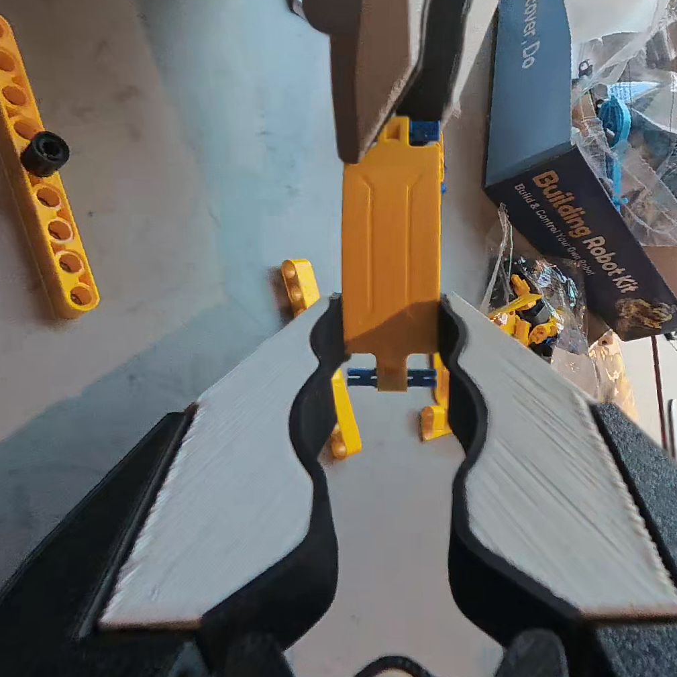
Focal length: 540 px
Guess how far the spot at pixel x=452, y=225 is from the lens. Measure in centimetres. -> 28.5 centimetres.
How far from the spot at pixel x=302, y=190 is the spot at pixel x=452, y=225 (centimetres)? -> 10.7 centimetres.
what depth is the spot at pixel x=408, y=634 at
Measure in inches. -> 7.8 inches.
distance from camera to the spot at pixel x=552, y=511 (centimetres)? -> 7.2 centimetres.
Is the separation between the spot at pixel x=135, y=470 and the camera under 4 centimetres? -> Nope.
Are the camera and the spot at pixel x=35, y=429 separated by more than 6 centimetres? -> Yep.
